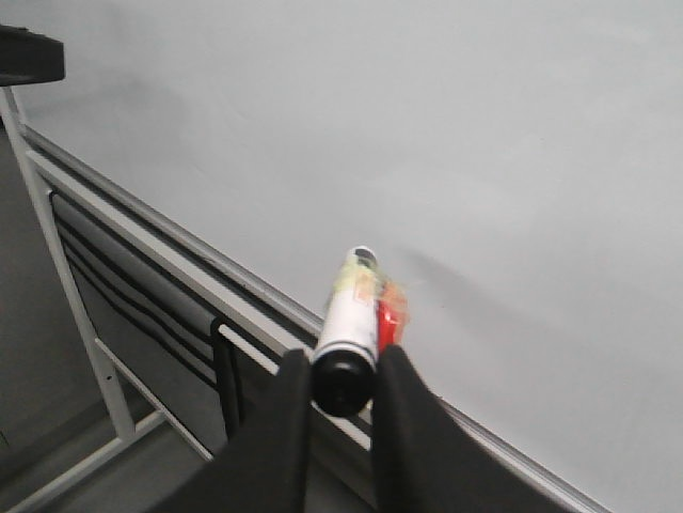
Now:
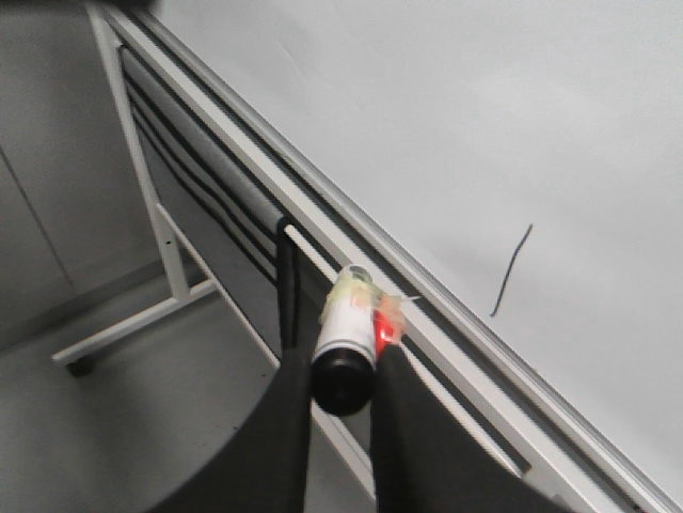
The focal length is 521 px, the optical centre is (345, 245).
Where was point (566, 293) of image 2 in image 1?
[443, 323]
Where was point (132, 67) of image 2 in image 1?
[63, 209]
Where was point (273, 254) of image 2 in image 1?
[210, 357]
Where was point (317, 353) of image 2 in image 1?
on the gripper
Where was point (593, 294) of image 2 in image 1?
[461, 318]
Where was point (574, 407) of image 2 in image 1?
[478, 426]
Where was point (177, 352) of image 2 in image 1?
[127, 498]
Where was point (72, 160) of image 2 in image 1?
[4, 308]
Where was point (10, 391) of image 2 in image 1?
out of view
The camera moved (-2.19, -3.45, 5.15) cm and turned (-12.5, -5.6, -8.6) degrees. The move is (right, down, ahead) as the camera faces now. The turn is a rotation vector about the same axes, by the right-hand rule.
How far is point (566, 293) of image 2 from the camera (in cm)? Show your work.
Same point in image 1: (443, 323)
Lens distortion: small
Without the rotation = (443, 323) rotated by (12.5, 5.6, 8.6) degrees = (491, 227)
Shift in x = 491 - 566 = -75 px
Pixels from centre = 491 - 345 = 146 px
Depth = (focal length * move right - pixels from centre * move ahead) / shift = (521 * (-2.19) - 146 * 5.15) / (-75) = (-1140.99 - 751.9) / (-75) = -1892.89 / (-75) = 25.2 cm
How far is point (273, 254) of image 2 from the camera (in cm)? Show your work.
Same point in image 1: (210, 357)
Lens distortion: small
Without the rotation = (210, 357) rotated by (12.5, 5.6, 8.6) degrees = (259, 224)
Shift in y = 224 - 254 = -30 px
Pixels from centre = 224 - 245 = -21 px
Depth = (focal length * move down - pixels from centre * move ahead) / shift = (521 * (-3.45) - (-21) * 5.15) / (-30) = (-1797.45 - (-108.15)) / (-30) = -1689.3 / (-30) = 56.3 cm
